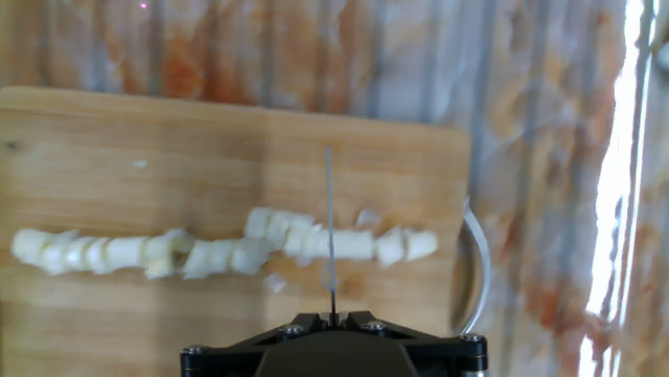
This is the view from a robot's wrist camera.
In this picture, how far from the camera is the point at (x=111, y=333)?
approx. 0.354 m
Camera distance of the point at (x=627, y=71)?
approx. 0.360 m
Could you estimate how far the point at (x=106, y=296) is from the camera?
approx. 0.350 m
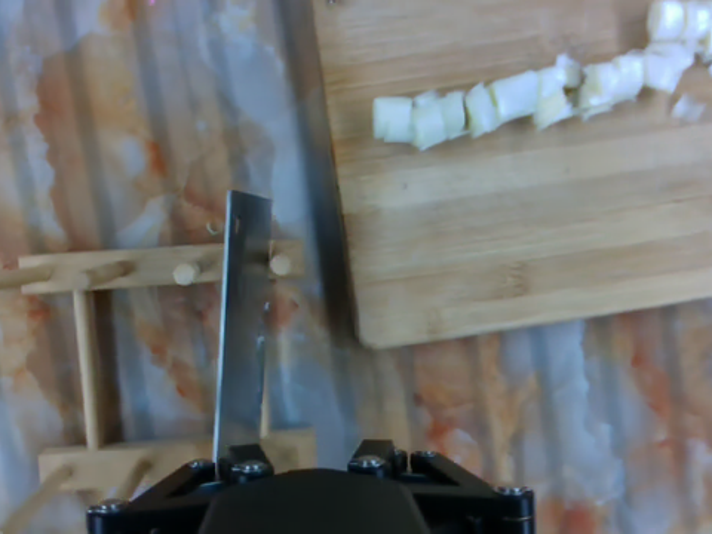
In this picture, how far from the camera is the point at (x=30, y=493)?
approx. 0.390 m
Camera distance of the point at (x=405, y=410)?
approx. 0.409 m
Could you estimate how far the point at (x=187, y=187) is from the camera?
approx. 0.385 m
